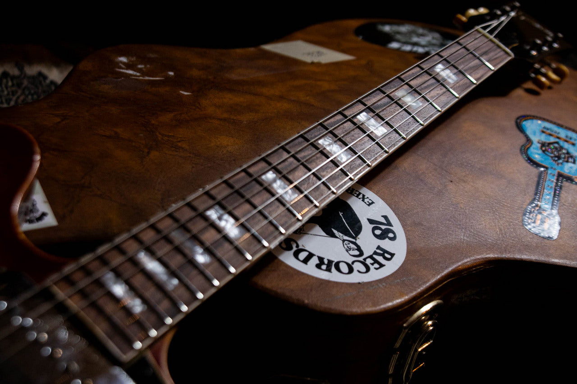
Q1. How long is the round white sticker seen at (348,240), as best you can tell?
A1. about 0.092 m

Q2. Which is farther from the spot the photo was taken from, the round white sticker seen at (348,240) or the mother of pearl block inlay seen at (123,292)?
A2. the round white sticker

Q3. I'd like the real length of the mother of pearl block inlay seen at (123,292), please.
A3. about 0.028 m

